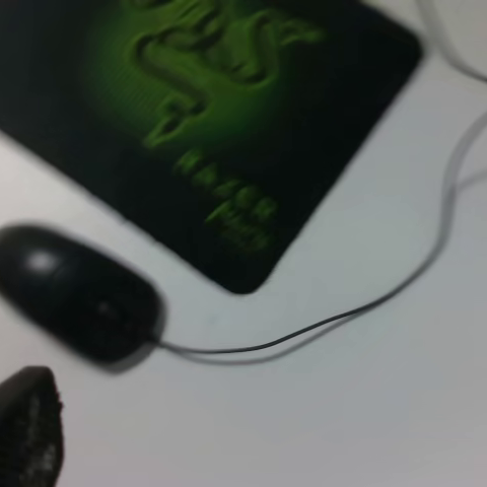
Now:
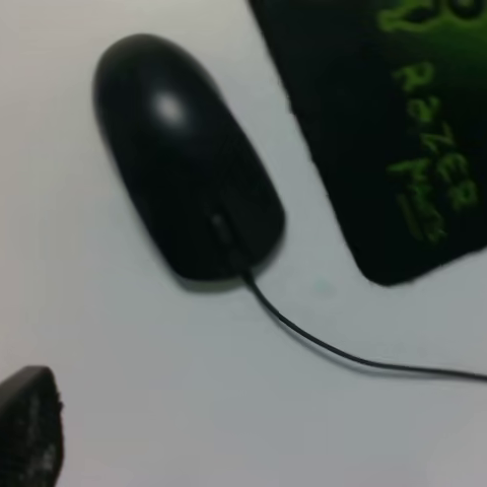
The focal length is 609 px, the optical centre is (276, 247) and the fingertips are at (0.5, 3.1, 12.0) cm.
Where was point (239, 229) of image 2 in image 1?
[122, 304]
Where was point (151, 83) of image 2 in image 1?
[20, 252]
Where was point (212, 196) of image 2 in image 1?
[91, 293]
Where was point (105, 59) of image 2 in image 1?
out of view
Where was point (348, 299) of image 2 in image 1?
[233, 315]
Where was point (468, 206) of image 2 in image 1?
[273, 212]
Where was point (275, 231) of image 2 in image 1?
[149, 294]
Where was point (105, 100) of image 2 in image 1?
out of view
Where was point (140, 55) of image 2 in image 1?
[6, 240]
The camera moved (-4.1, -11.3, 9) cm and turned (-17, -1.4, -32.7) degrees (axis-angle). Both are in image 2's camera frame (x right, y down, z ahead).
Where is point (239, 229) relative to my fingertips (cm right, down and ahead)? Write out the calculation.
Match in image 1: (122, 304)
Lens distortion: small
With the camera's turn undone = (122, 304) rotated by (17, 1.4, 32.7) degrees = (177, 39)
Shift in y = 39 - 229 = -190 px
Pixels from centre = 39 - 247 = -208 px
Depth = (focal length × move down - pixels from centre × move ahead) / shift = (609 × (-11.3) - (-208) × 9) / (-190) = (-6881.7 - (-1872)) / (-190) = -5009.7 / (-190) = 26.4 cm
Right of the camera = (x - centre x) × depth / focal length = (239 - 276) × 26.4 / 609 = -1.6 cm
Down from the camera = (y - centre y) × depth / focal length = (229 - 247) × 26.4 / 609 = -0.8 cm
From the fingertips = (right, down, depth) - fingertips = (-1.6, -0.8, 26.4) - (0.5, 3.1, 12.0) = (-2.1, -3.9, 14.4) cm
If I closed now, would that point be between the fingertips? no
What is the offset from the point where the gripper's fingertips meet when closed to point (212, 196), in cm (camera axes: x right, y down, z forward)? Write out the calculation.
Match in image 1: (91, 293)
Lens distortion: small
With the camera's turn undone = (91, 293) rotated by (17, 1.4, 32.7) degrees = (155, 11)
Shift in y = 11 - 196 = -185 px
Pixels from centre = 11 - 247 = -236 px
Depth = (focal length × move down - pixels from centre × move ahead) / shift = (609 × (-11.3) - (-236) × 9) / (-185) = (-6881.7 - (-2124)) / (-185) = -4757.7 / (-185) = 25.7 cm
Right of the camera = (x - centre x) × depth / focal length = (212 - 276) × 25.7 / 609 = -2.7 cm
Down from the camera = (y - centre y) × depth / focal length = (196 - 247) × 25.7 / 609 = -2.2 cm
From the fingertips = (right, down, depth) - fingertips = (-2.7, -2.2, 25.7) - (0.5, 3.1, 12.0) = (-3.2, -5.3, 13.7) cm
If I closed now, would that point be between the fingertips? no
